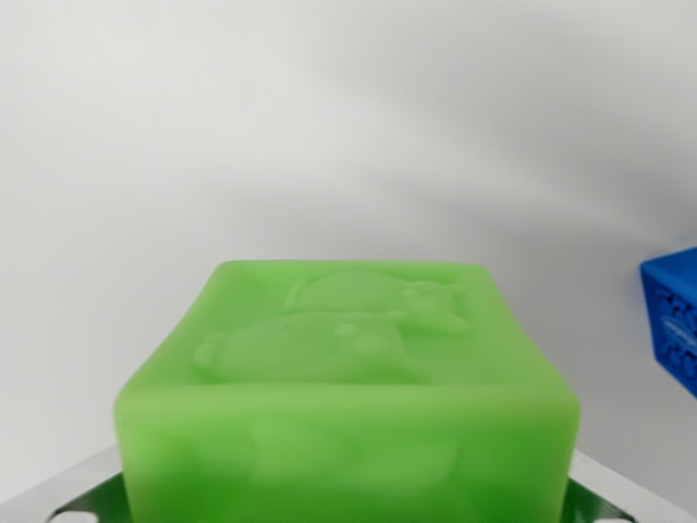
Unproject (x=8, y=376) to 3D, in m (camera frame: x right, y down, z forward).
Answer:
(-0.169, 0.055, 0.269)

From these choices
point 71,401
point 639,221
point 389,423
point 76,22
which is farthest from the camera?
point 71,401

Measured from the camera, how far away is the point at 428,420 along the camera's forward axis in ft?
0.226

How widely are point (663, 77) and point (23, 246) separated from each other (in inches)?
11.39

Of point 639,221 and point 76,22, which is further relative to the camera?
point 639,221

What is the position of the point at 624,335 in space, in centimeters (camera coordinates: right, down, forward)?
(12.8, 3.4, 26.6)

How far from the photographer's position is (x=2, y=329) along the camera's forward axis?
262 millimetres

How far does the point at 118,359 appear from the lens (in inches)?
10.50

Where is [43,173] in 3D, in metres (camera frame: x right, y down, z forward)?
(-0.137, -0.039, 0.242)

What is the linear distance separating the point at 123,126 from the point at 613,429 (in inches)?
10.74

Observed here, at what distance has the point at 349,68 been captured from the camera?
0.760ft

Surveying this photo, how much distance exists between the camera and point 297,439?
6.9cm

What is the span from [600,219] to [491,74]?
0.082m

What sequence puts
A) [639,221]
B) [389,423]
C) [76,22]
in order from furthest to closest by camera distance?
[639,221] > [76,22] > [389,423]

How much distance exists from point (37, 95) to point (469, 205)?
191 millimetres

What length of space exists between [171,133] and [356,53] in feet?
0.282

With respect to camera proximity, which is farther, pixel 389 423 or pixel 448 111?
pixel 448 111

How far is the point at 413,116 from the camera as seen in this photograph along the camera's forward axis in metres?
0.237

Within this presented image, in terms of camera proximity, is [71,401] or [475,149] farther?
[71,401]

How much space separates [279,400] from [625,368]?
24.9 cm

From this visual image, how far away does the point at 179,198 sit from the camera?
246 millimetres

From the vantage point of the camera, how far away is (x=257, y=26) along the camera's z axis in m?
0.227

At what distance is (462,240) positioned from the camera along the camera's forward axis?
0.252 meters
